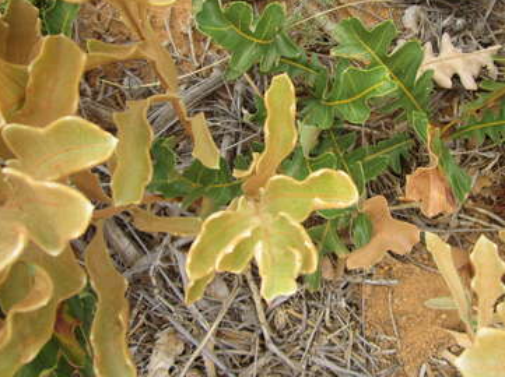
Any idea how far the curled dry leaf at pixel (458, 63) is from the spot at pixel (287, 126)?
Around 28.7 cm.

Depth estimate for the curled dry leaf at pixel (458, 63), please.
It's 107.6 cm away.

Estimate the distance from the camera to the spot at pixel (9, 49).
Roughly 90.6 cm from the viewpoint.

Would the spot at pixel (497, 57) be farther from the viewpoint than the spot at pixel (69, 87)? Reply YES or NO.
YES.

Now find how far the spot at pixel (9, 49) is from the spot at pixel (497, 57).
My estimate is 47.5 cm.

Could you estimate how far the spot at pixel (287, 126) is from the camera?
That's 84.5 cm.

